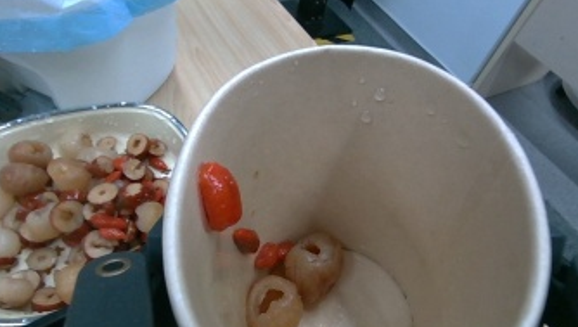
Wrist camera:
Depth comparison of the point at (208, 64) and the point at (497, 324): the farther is the point at (208, 64).
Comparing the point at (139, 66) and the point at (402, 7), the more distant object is the point at (402, 7).
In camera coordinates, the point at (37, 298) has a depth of 8.4 in.
